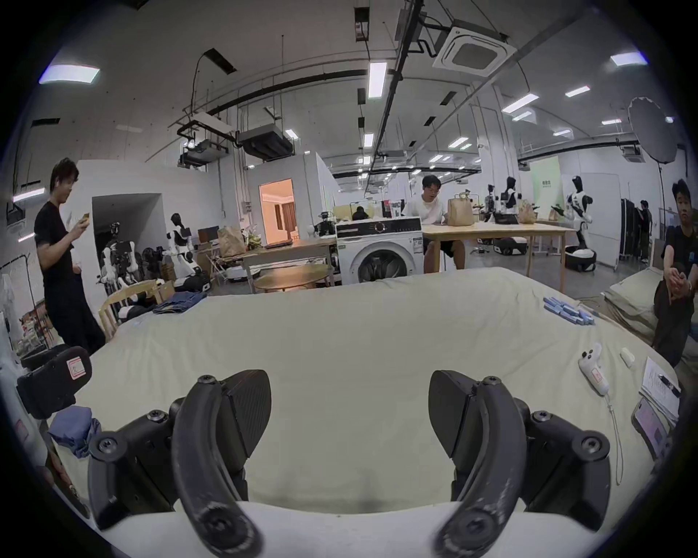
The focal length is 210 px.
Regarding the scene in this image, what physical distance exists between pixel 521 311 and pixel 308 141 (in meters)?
8.373

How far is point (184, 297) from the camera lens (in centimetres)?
91.8

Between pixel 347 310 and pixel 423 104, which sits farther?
pixel 423 104

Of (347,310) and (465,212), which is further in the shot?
(465,212)

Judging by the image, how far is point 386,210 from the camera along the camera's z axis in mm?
1680

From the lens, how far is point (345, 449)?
0.233 metres

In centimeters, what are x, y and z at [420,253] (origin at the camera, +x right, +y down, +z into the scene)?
(48.8, -17.9, 135.4)

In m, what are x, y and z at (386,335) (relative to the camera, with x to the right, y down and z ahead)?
(0.100, 0.148, 0.527)

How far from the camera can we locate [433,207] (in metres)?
2.071

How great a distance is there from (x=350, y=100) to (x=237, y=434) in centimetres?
789.8

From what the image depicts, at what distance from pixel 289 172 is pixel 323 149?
2337mm

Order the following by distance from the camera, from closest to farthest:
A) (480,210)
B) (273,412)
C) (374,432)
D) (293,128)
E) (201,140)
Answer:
(374,432) < (273,412) < (201,140) < (480,210) < (293,128)

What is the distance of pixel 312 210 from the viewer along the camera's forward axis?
5.984m

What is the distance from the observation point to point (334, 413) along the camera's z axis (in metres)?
0.302

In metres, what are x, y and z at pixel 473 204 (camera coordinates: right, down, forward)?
(3.840, -2.312, 5.378)

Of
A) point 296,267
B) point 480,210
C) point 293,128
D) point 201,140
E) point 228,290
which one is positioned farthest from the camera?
point 293,128

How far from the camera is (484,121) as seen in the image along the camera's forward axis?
4145 mm

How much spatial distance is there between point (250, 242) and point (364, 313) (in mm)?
1474

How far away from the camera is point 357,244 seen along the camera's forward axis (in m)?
1.349

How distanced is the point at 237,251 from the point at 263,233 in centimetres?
513.7

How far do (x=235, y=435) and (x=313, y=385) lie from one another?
13.29 inches

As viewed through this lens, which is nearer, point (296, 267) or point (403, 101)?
point (296, 267)

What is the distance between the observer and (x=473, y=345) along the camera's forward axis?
0.415 meters
